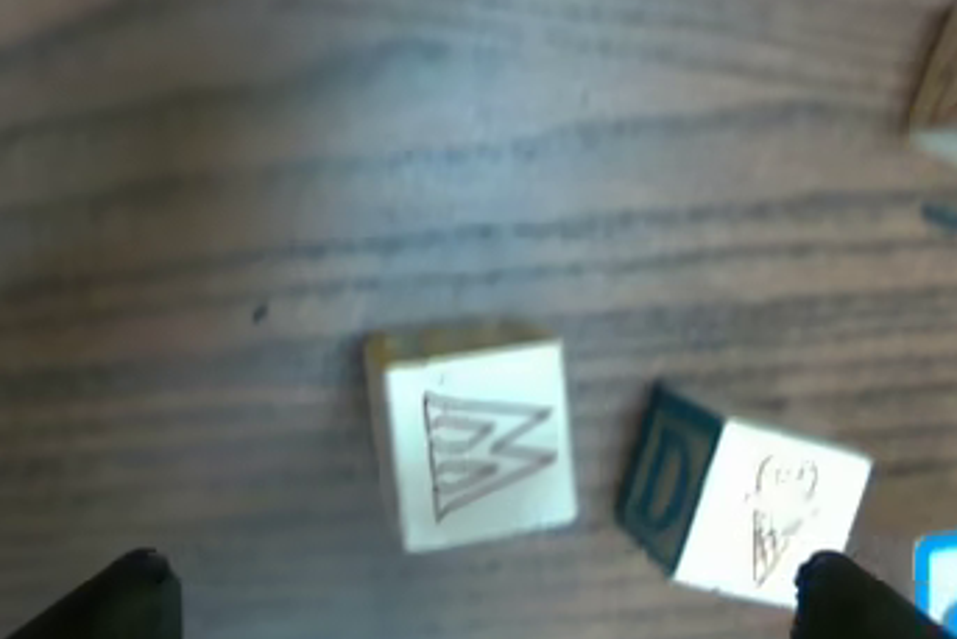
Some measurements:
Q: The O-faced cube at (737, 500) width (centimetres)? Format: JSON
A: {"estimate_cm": 3.9}
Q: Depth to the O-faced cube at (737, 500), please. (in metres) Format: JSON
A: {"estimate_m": 0.154}
